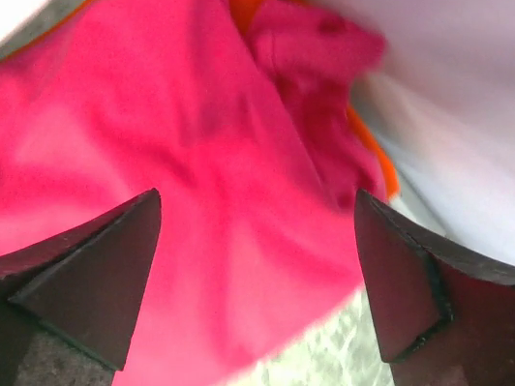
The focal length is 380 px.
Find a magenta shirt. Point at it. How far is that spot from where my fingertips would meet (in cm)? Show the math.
Where the fingertips would meet: pixel (255, 201), depth ≈ 14.9 cm
Magenta shirt: pixel (136, 147), depth ≈ 18.1 cm
Ahead = object depth - fingertip depth = 18.1 - 14.9 = 3.2 cm
Right of the fingertips ≈ -5.8 cm
Down from the fingertips ≈ -2.1 cm
Total distance = √(ahead² + right² + down²) = √(3.2² + (-5.8)² + (-2.1)²) = 6.9 cm
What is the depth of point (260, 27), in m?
0.18
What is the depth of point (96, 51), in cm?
17.3
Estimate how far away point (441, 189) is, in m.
0.24
